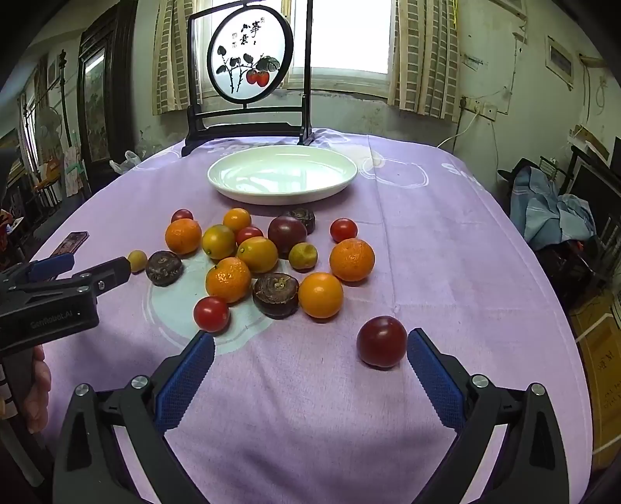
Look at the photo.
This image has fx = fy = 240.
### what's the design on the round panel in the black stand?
it has red fruit with dark leaves and some dark writing on a pale background.

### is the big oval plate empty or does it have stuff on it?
it's empty

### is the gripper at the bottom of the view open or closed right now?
it's open, with its two jaws spread wide apart.

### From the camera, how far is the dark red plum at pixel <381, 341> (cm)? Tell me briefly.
Looks like 15.4 cm.

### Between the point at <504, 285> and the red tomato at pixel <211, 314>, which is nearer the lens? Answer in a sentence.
The red tomato at pixel <211, 314> is nearer the lens.

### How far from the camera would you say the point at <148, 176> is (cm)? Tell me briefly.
43.9 cm, roughly.

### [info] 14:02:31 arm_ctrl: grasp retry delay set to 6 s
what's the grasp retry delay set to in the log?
6 s

